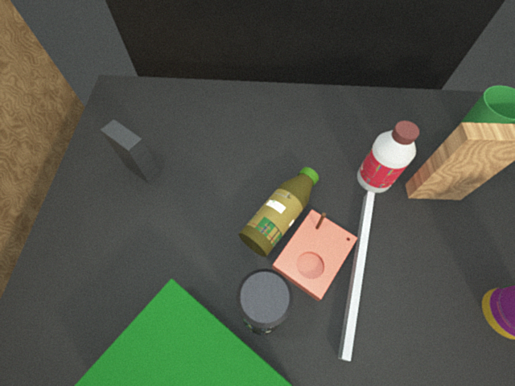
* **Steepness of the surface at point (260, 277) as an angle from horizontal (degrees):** 1
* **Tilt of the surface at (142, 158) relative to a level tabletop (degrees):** 90
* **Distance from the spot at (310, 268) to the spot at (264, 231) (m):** 0.085
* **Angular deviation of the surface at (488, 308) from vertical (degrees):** 1
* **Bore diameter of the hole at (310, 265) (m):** 0.038
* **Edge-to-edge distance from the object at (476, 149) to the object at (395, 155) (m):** 0.022
